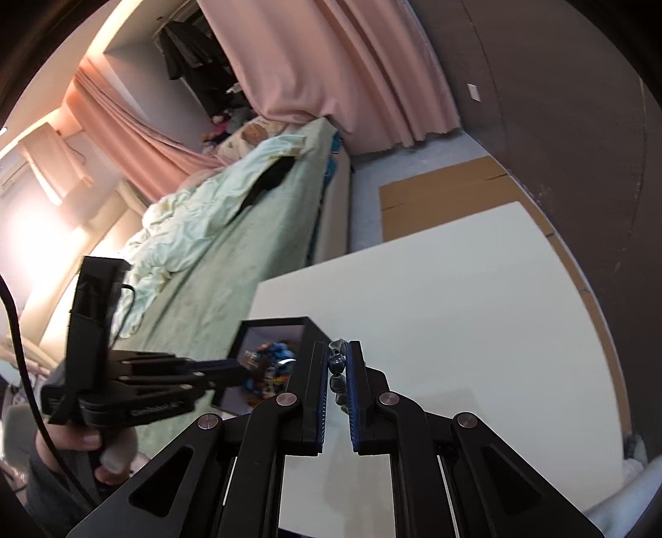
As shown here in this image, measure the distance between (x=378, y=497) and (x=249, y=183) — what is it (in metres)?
0.866

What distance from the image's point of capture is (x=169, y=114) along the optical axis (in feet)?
5.090

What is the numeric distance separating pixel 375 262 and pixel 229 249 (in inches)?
17.92

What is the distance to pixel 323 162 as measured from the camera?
1.014 metres

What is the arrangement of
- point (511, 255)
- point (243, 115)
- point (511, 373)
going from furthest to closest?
point (243, 115)
point (511, 255)
point (511, 373)

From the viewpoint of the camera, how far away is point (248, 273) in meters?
0.504

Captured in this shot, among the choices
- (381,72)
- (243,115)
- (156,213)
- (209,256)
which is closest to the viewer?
(209,256)

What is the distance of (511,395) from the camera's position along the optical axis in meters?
0.162

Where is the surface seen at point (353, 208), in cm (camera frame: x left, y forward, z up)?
(-10.2, 134.6, 41.6)

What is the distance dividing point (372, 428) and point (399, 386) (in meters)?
0.174

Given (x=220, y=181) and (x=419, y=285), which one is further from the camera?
(x=220, y=181)

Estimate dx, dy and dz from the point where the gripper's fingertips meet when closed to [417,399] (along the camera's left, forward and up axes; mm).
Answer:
(-74, 78, -68)

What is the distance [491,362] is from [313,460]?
0.195 meters

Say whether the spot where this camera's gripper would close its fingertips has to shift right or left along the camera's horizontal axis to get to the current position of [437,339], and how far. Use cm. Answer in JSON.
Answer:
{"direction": "right", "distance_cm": 10.0}

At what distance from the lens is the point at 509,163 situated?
87.9 centimetres

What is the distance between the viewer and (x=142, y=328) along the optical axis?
0.665 meters

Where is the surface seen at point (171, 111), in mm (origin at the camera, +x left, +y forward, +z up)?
(1503, 1566, 1594)

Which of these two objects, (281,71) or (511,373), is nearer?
(511,373)

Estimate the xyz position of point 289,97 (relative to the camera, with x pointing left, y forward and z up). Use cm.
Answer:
(27.3, 121.2, 113.1)

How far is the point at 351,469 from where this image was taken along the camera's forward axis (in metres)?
0.188

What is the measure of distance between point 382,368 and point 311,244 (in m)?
0.561

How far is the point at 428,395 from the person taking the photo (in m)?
0.205

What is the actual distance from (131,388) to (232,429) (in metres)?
0.116

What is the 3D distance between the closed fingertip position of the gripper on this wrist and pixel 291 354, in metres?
0.168

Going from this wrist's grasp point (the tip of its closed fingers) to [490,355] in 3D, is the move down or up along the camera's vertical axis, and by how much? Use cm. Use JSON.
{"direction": "down", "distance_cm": 2.7}

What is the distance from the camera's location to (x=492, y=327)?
0.209 meters

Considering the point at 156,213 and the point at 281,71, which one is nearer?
the point at 281,71
